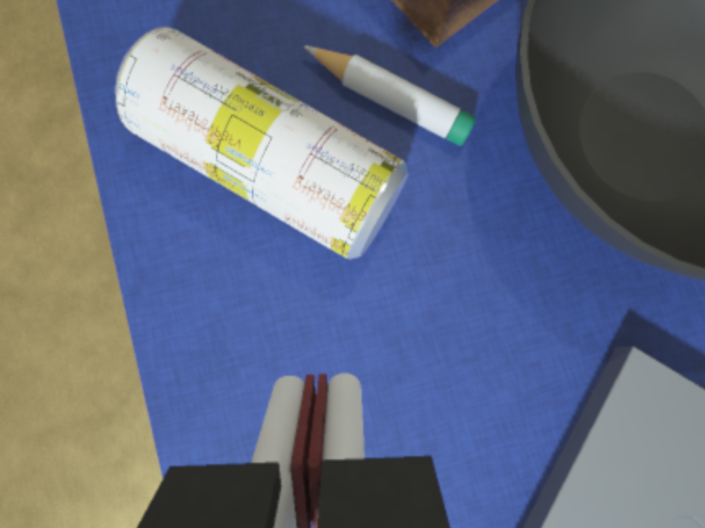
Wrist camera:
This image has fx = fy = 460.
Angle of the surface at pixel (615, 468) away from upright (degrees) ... 90
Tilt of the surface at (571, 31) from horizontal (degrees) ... 43
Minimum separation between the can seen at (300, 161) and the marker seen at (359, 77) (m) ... 0.036
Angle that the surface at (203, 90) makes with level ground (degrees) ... 3
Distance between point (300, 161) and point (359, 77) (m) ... 0.080
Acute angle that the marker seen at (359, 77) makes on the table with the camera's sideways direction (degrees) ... 28
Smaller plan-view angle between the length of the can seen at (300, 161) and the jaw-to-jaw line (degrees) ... 33
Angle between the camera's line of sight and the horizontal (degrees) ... 77
